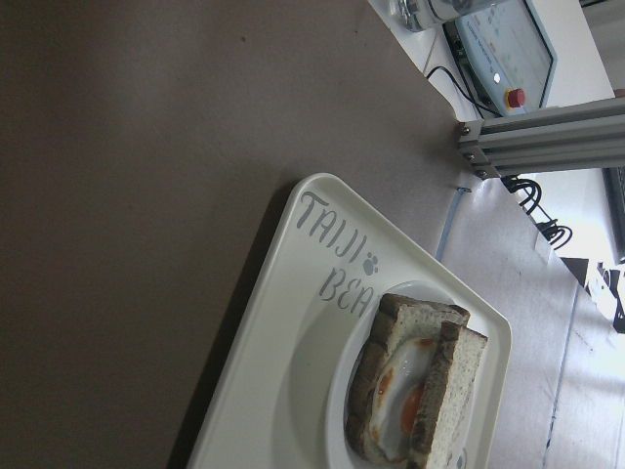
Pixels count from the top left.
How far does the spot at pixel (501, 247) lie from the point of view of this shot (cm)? Close to 55.2cm.
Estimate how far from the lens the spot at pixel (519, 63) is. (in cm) Somewhere near 72.6cm.
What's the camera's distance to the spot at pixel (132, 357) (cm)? It's about 25.0cm away.
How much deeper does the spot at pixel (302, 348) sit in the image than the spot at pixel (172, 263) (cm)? Estimated 7.1cm.
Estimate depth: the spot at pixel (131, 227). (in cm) Somewhere near 24.8cm.
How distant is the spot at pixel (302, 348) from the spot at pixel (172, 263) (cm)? My estimate is 12.2cm.
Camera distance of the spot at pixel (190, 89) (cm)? Close to 26.9cm.
